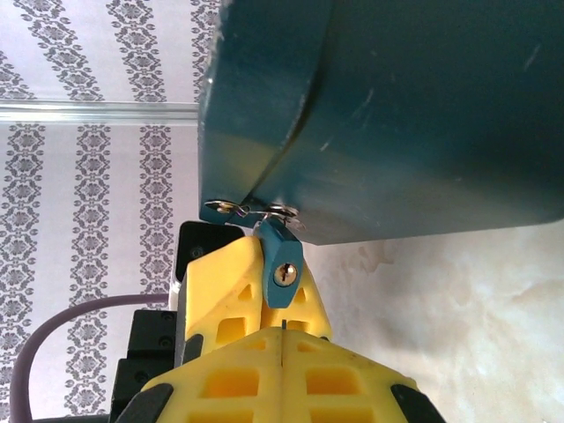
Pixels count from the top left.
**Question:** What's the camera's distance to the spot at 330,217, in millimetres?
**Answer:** 117 millimetres

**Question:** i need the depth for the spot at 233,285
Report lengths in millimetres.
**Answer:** 117 millimetres

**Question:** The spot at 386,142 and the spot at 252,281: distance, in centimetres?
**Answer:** 7 centimetres

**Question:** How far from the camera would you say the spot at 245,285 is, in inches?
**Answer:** 5 inches

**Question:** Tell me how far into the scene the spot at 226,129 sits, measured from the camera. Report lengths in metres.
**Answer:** 0.06 metres

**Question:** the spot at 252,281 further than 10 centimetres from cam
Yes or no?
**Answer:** yes

